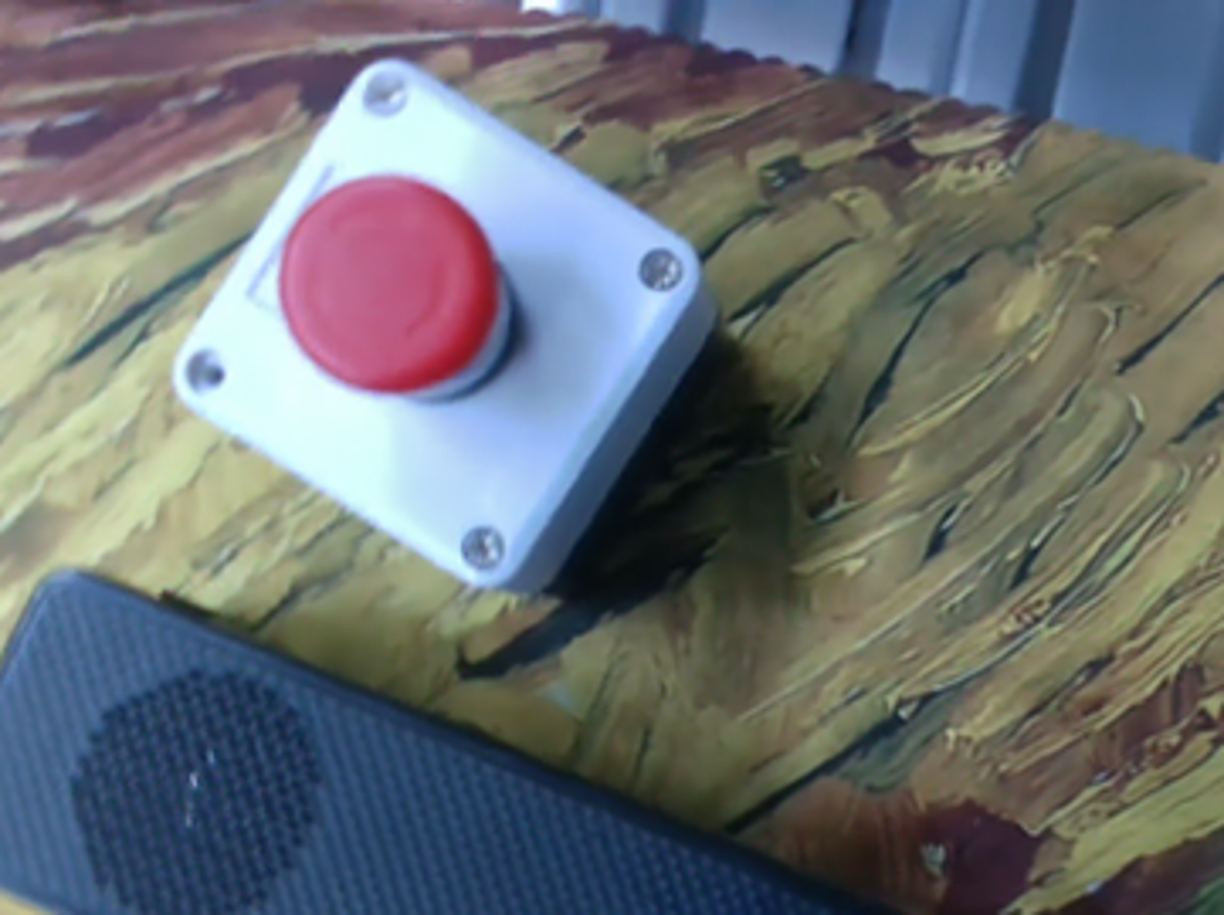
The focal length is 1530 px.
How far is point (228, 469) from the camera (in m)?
0.335
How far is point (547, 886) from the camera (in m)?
0.277
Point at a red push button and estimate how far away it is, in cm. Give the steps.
Position in the image: (388, 269)
Endpoints: (279, 284), (500, 284)
Size in pixels = 500 - 279 = 221 px
Real size ≈ 3.4 cm
Distance from the camera = focal length * real size / size in pixels = 1530 * 3.4 / 221 = 23.5 cm
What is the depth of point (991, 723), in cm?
32.9
